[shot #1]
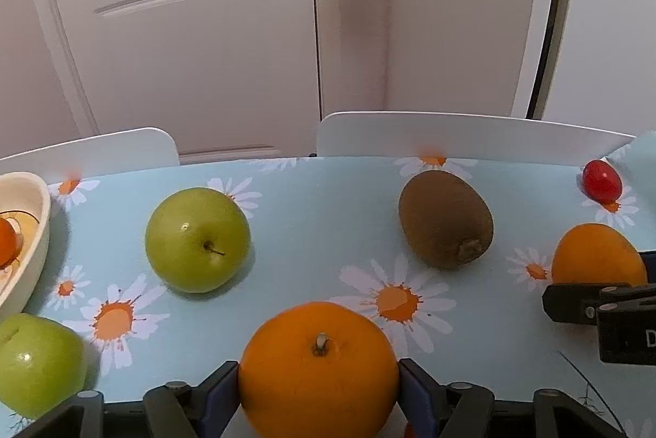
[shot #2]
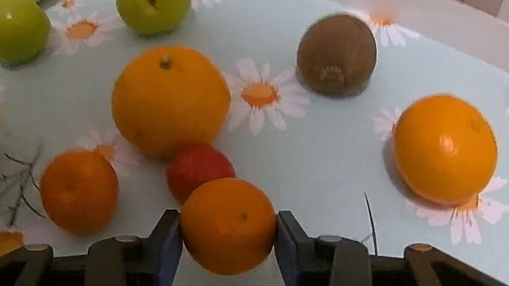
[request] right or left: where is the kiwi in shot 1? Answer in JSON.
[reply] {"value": "right"}
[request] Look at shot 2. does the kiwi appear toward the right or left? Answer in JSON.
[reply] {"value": "right"}
